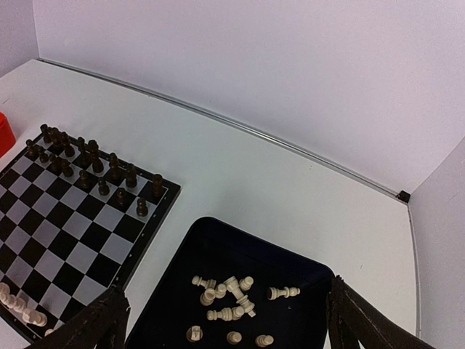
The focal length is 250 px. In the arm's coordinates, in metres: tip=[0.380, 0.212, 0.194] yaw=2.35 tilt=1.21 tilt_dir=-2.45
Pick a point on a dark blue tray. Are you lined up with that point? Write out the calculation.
Dark blue tray: pixel (216, 251)
Where the gripper would land, going straight down: (192, 336)
Error right in the picture: about 0.030 m
Error up in the picture: about 0.115 m
Picture right, in the arm's axes = (cos(yaw), sin(yaw)) = (cos(2.35), sin(2.35)) = (-0.703, 0.711)
Picture up, in the arm's axes = (-sin(yaw), cos(yaw)) = (-0.711, -0.703)
Move = error right * picture right + error up * picture up = 0.030 * (-0.703, 0.711) + 0.115 * (-0.711, -0.703) = (-0.103, -0.060) m
Goal = tip + move = (0.380, 0.212) + (-0.103, -0.060) = (0.277, 0.152) m
Length of the move = sqrt((-0.103)^2 + (-0.060)^2) = 0.119 m
Lined up (within 0.02 m)? 0.119 >= 0.02, so no
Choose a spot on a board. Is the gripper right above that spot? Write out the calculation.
Board: pixel (71, 243)
Where the gripper would land, going straight down: (192, 336)
Error right in the picture: about -0.155 m
Error up in the picture: about 0.092 m
Picture right, in the arm's axes = (cos(yaw), sin(yaw)) = (cos(2.35), sin(2.35)) = (-0.703, 0.711)
Picture up, in the arm's axes = (-sin(yaw), cos(yaw)) = (-0.711, -0.703)
Move = error right * picture right + error up * picture up = -0.155 * (-0.703, 0.711) + 0.092 * (-0.711, -0.703) = (0.044, -0.175) m
Goal = tip + move = (0.380, 0.212) + (0.044, -0.175) = (0.424, 0.037) m
Length of the move = sqrt(0.044^2 + (-0.175)^2) = 0.180 m
Lined up (within 0.02 m)? 0.180 >= 0.02, so no
